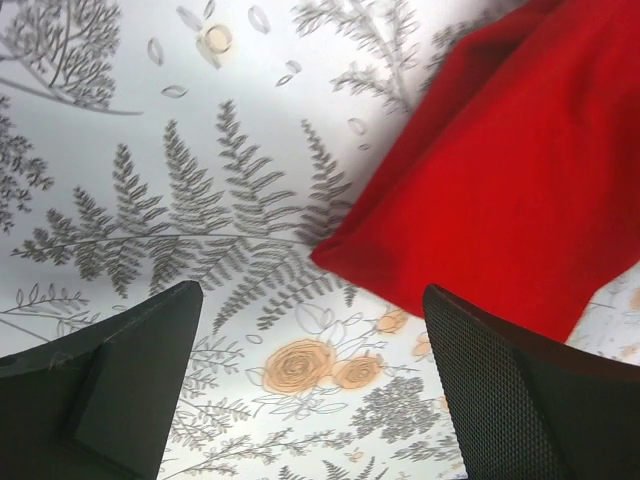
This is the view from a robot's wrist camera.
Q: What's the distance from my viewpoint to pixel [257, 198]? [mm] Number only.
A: 153
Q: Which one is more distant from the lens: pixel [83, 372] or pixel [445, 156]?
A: pixel [445, 156]
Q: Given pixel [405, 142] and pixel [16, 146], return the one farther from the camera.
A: pixel [405, 142]
